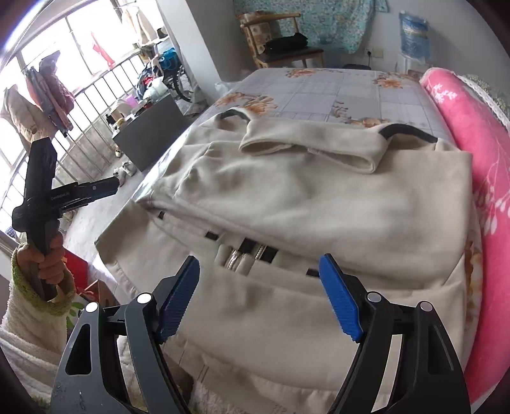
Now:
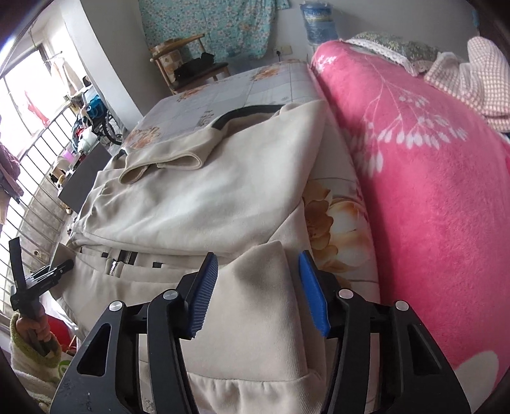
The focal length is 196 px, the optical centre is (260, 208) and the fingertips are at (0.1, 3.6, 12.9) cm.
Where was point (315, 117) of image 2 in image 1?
[471, 170]
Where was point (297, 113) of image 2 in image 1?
[456, 159]
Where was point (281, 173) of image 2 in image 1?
[454, 218]
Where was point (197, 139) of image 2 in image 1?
[363, 140]
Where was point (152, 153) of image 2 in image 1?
[299, 132]
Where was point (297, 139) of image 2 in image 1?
[462, 190]
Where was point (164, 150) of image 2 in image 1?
[317, 135]
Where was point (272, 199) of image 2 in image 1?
[450, 241]
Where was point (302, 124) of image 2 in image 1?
[465, 175]
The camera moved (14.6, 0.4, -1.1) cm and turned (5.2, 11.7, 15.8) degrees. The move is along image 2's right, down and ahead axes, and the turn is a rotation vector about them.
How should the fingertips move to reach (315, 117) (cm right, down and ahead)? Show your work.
Same point in image 1: (471, 170)
Lens distortion: too large to triangulate
Estimated depth ≈ 19.6 cm
Right of the camera ≈ 6.1 cm
Down from the camera ≈ -10.2 cm
Offset = (right, down, depth) - fingertips = (6.1, -10.2, 19.6) - (0.1, 3.6, 12.9) = (6.0, -13.8, 6.7) cm
Would the fingertips close on that exact spot? no
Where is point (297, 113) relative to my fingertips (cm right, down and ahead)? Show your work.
Same point in image 1: (456, 159)
Lens distortion: too large to triangulate
Estimated depth ≈ 20.9 cm
Right of the camera ≈ 4.3 cm
Down from the camera ≈ -11.3 cm
Offset = (right, down, depth) - fingertips = (4.3, -11.3, 20.9) - (0.1, 3.6, 12.9) = (4.2, -14.9, 8.0) cm
Would the fingertips close on that exact spot? no
